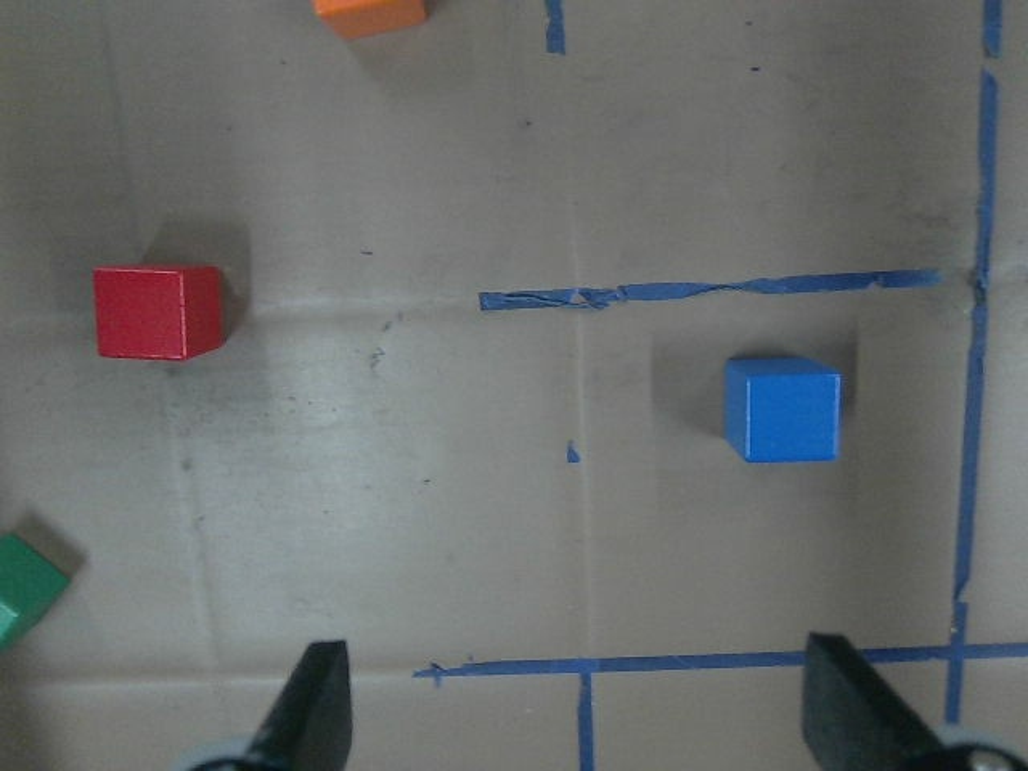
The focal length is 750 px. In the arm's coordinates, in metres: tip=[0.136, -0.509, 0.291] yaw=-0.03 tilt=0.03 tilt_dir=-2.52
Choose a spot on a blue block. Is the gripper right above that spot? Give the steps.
Blue block: pixel (783, 402)
Spot straight below the gripper: (551, 416)
Error right in the image: about 0.122 m
Error up in the image: about 0.016 m
Image right, in the arm's axes = (cos(yaw), sin(yaw)) = (cos(-0.03), sin(-0.03)) = (1.000, -0.030)
Image up, in the arm's axes = (-sin(yaw), cos(yaw)) = (0.030, 1.000)
Move = error right * image right + error up * image up = 0.122 * (1.000, -0.030) + 0.016 * (0.030, 1.000) = (0.122, 0.012) m
Goal = tip + move = (0.136, -0.509) + (0.122, 0.012) = (0.258, -0.497) m
Length of the move = sqrt(0.122^2 + 0.012^2) = 0.123 m
Lined up (within 0.02 m)? 0.123 >= 0.02, so no
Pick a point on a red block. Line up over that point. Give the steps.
Red block: pixel (158, 312)
Spot straight below the gripper: (551, 416)
Error right in the image: about -0.209 m
Error up in the image: about 0.069 m
Image right, in the arm's axes = (cos(yaw), sin(yaw)) = (cos(-0.03), sin(-0.03)) = (1.000, -0.030)
Image up, in the arm's axes = (-sin(yaw), cos(yaw)) = (0.030, 1.000)
Move = error right * image right + error up * image up = -0.209 * (1.000, -0.030) + 0.069 * (0.030, 1.000) = (-0.207, 0.075) m
Goal = tip + move = (0.136, -0.509) + (-0.207, 0.075) = (-0.071, -0.434) m
Length of the move = sqrt((-0.207)^2 + 0.075^2) = 0.220 m
Lined up already (within 0.02 m)? 0.220 >= 0.02, so no
